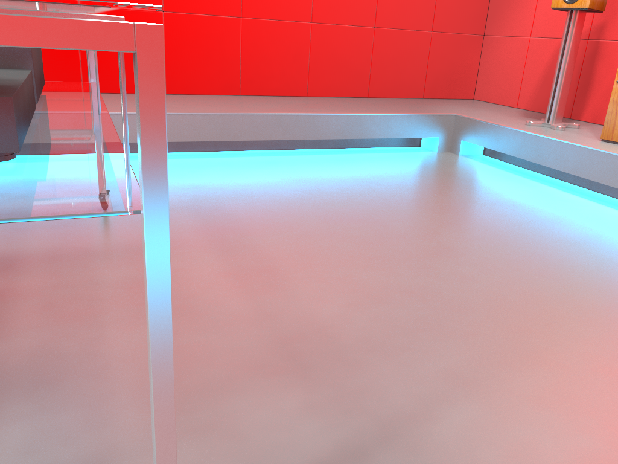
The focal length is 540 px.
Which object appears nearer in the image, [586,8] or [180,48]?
[586,8]

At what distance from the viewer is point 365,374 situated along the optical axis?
3.76 feet

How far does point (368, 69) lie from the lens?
3.99m

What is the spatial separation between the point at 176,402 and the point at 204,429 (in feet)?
0.32

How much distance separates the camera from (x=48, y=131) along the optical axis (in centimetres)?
98

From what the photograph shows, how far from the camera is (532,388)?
44.8 inches

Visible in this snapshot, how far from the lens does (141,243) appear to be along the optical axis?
176 centimetres

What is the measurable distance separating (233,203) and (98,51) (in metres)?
1.73

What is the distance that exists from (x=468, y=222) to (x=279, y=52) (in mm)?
2106

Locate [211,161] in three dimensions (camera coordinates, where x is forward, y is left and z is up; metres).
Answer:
(2.89, 0.53, 0.38)

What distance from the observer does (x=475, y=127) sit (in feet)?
10.8

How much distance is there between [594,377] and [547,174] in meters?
2.11

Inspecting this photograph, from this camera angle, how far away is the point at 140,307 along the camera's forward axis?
4.45 feet

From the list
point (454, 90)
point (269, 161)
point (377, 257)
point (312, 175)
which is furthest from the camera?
point (454, 90)

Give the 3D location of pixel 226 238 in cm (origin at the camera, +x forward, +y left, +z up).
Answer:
(184, 29, -2)

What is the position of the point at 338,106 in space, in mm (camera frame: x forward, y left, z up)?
(3480, -190, 818)

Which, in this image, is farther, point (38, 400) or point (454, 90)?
point (454, 90)

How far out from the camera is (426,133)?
11.2ft

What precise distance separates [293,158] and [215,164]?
1.56ft

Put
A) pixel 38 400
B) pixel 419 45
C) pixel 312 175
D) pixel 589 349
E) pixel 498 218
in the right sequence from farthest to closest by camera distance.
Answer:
pixel 419 45 > pixel 312 175 > pixel 498 218 > pixel 589 349 > pixel 38 400

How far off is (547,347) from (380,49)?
10.3 feet

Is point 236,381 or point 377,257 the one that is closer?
point 236,381

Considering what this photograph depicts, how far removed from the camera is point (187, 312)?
4.42ft
